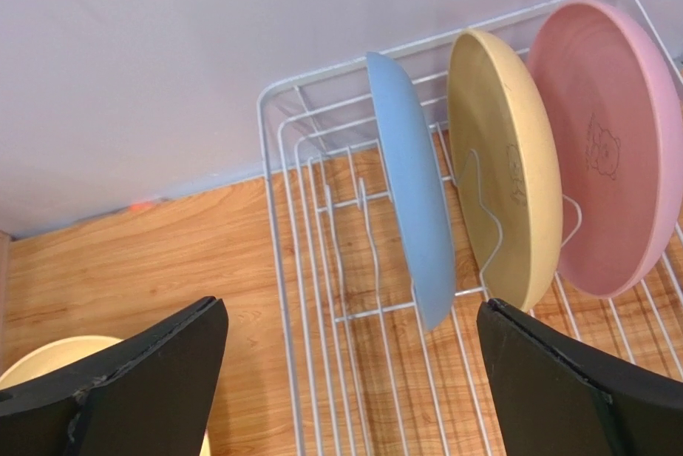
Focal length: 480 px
Compared with the spot now at the image centre, does the pink plate at (610,145) slip out of the picture earlier or later when the camera turns left?
[a] later [b] earlier

b

Relative to the pink plate at (610,145), is steering to the left a move away from or toward it?
[a] toward [b] away from

b

